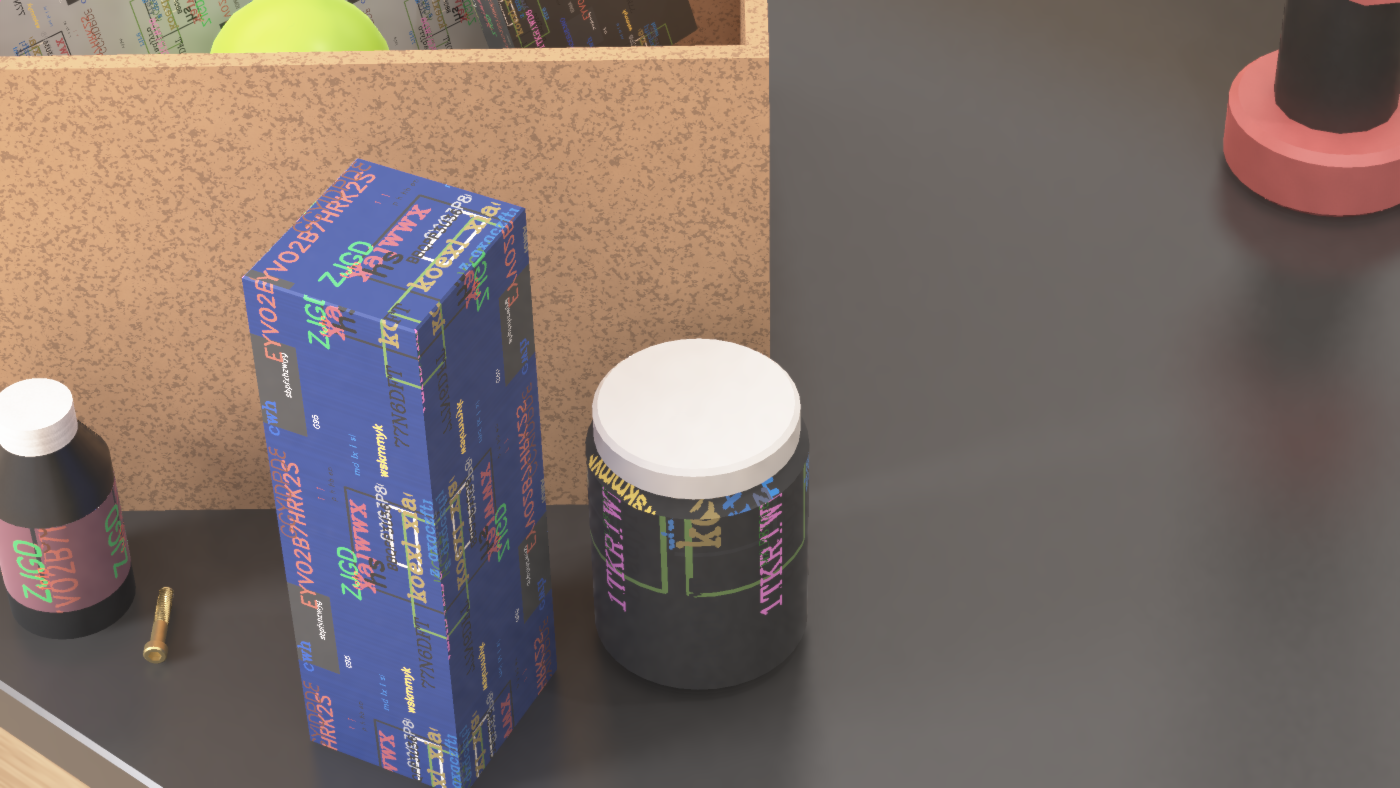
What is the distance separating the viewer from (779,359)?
1.315 m

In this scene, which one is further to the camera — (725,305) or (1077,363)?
(1077,363)

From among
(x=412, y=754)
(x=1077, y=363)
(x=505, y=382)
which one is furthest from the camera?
(x=1077, y=363)

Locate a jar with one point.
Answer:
[698,513]

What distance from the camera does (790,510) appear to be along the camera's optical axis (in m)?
1.123

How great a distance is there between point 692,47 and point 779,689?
249mm

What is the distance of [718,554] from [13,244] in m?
0.295

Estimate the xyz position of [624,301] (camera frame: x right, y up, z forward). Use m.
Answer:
(-0.029, 0.036, 1.177)

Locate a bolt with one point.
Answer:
(160, 628)

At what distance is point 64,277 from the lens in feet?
3.835

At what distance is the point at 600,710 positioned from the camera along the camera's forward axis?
1161mm

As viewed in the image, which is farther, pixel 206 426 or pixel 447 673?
pixel 206 426

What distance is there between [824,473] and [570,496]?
0.347 ft

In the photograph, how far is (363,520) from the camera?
3.454ft

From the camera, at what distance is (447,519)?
1.044 metres

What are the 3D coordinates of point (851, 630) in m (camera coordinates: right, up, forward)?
(0.059, -0.093, 1.191)

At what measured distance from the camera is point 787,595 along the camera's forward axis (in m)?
1.150

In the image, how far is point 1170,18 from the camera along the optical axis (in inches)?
59.29

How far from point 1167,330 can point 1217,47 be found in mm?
220
